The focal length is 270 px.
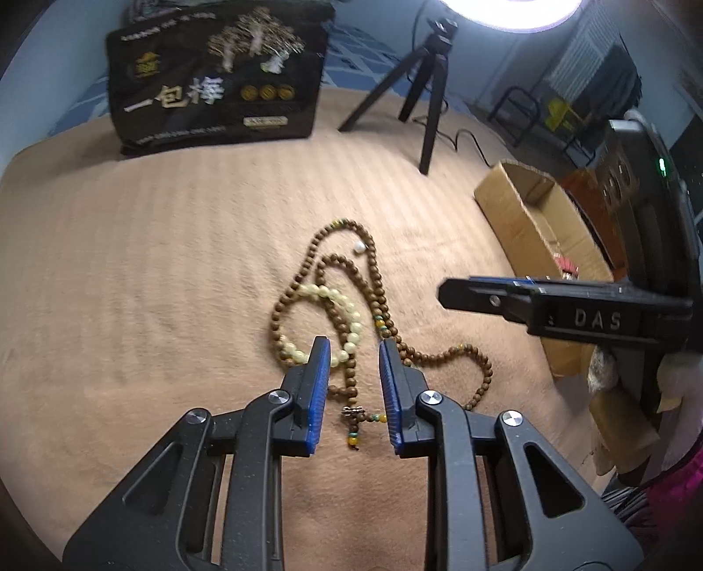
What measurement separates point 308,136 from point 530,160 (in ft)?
5.925

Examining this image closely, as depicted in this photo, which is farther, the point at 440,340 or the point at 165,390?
the point at 440,340

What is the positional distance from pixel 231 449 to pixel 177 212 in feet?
0.659

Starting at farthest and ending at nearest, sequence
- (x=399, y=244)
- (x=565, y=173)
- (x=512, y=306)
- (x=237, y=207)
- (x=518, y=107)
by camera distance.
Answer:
(x=565, y=173)
(x=518, y=107)
(x=399, y=244)
(x=237, y=207)
(x=512, y=306)

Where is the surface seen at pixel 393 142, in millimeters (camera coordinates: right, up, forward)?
(56, 180, 330)

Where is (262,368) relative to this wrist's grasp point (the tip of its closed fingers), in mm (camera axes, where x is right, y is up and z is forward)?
(-56, -23, 28)

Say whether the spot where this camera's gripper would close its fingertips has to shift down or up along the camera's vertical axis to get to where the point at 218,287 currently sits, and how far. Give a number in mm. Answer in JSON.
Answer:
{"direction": "up", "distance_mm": 27}

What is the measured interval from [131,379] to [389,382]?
0.539 feet

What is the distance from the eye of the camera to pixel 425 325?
0.677 feet

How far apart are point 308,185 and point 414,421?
226 mm

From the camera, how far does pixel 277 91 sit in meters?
0.225

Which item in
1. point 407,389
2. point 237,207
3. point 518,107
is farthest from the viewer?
point 518,107

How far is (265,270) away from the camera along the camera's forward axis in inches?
7.52

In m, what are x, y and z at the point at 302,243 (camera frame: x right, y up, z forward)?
(-0.039, 0.026, 0.211)

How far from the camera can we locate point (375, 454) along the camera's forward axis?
148 mm

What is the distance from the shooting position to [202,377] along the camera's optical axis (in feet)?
0.468

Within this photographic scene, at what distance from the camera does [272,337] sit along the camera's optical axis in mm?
167

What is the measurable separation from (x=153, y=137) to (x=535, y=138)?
2741 mm

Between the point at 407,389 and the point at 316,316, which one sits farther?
the point at 316,316

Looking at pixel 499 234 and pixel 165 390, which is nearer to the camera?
pixel 165 390

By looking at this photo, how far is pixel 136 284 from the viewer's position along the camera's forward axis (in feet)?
0.503

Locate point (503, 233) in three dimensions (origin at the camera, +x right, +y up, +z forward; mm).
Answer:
(175, 50, 275)

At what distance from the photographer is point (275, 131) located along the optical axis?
0.259 meters

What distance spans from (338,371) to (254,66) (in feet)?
0.941

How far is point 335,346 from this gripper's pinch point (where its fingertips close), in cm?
5.1

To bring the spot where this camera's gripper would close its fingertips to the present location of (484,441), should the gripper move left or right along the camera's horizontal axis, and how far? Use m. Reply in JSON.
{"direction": "right", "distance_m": 0.038}

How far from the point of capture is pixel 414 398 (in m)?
0.081
